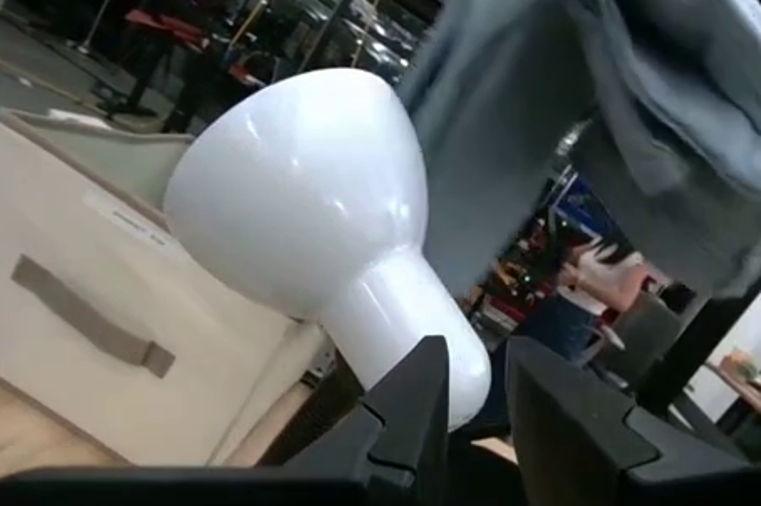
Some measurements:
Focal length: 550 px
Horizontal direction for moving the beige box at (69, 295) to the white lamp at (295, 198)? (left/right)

right

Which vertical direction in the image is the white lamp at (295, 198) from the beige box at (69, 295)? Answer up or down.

up

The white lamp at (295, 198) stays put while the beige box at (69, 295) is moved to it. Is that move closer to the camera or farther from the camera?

closer

